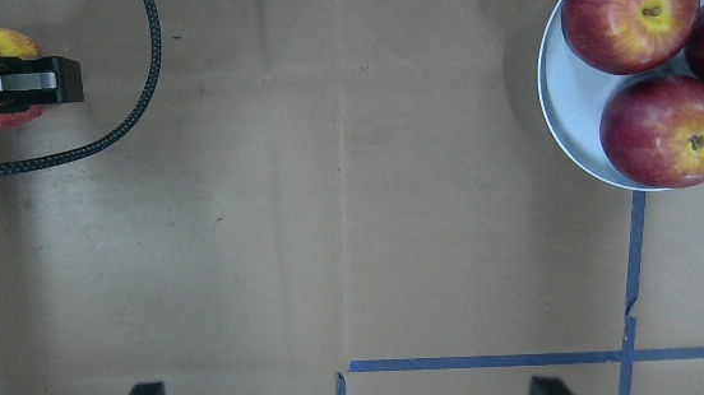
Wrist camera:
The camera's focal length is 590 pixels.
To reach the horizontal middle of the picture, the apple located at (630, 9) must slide left.
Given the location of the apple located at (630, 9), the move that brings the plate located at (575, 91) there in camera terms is 0.001 m right, 0.040 m up and 0.071 m back.
